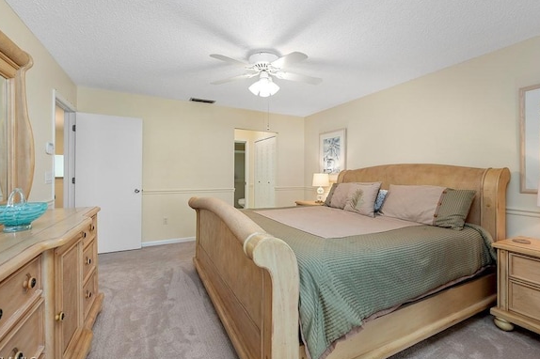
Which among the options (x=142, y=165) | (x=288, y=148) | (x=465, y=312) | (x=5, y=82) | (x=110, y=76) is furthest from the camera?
(x=288, y=148)

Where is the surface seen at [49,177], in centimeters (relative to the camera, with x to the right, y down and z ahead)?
(-223, -3, 258)

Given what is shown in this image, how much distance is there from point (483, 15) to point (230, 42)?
2.00 metres

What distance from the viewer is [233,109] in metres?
4.63

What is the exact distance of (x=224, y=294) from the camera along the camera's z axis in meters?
1.99

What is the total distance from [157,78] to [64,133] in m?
1.53

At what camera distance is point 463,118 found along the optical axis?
2.62 metres

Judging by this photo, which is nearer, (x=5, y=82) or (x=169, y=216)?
(x=5, y=82)

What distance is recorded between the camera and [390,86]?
11.0 ft

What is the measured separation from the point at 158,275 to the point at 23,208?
74.3 inches

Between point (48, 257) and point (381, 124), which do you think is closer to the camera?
point (48, 257)

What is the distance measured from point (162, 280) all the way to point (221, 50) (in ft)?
8.02

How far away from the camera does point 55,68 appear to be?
8.85 ft

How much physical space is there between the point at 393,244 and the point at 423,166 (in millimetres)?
1698

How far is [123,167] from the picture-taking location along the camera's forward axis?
376 cm

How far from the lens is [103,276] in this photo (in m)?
2.84

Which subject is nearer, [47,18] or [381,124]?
[47,18]

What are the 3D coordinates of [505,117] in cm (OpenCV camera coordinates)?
(220, -58, 230)

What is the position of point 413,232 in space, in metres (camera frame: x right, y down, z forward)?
(1.11, 0.41, 1.94)

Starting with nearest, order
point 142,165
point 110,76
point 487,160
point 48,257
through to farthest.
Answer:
point 48,257
point 487,160
point 110,76
point 142,165

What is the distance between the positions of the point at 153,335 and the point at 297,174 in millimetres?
3955

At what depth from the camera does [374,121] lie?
3.65 meters

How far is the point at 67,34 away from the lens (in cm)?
218
